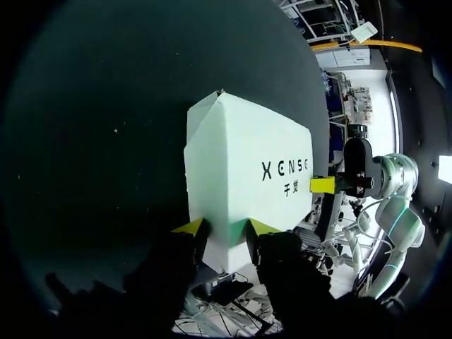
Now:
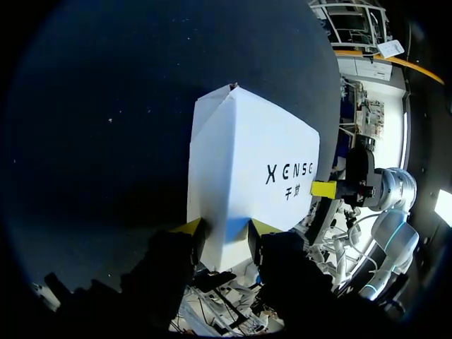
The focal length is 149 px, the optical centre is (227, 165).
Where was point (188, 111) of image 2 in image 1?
[181, 120]
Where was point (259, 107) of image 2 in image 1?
[246, 107]
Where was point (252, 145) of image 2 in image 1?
[246, 142]
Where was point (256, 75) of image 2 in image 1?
[239, 81]
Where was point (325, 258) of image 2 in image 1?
[339, 251]
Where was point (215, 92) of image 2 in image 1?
[204, 100]
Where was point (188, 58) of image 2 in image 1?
[175, 73]
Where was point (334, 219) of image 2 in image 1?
[341, 212]
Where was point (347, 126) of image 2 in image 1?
[336, 118]
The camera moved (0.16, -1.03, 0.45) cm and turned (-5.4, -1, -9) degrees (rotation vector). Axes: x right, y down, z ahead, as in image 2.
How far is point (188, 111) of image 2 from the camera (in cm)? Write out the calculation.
Match in image 1: (181, 120)
Lens distortion: too large to triangulate
Estimated depth ≈ 10.6 cm
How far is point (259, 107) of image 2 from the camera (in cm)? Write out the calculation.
Match in image 1: (246, 107)
Lens distortion: too large to triangulate
Estimated depth ≈ 9.4 cm
